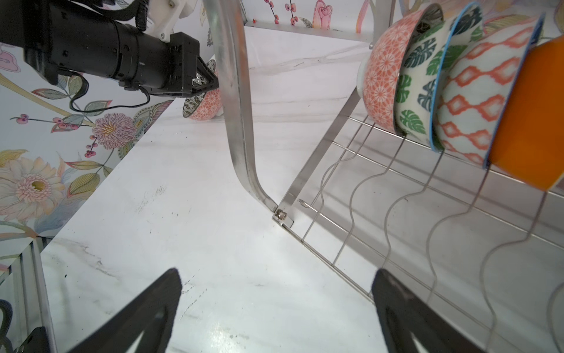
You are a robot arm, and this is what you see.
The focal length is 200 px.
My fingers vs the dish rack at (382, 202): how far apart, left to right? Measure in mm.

138 millimetres to the right

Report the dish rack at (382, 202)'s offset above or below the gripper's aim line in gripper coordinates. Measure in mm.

61 millimetres down

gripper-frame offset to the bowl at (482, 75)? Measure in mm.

157 millimetres to the right, 78 millimetres up, 96 millimetres forward

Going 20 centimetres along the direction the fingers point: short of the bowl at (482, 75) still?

No

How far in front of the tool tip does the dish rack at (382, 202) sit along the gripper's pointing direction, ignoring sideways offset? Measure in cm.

13.8 centimetres

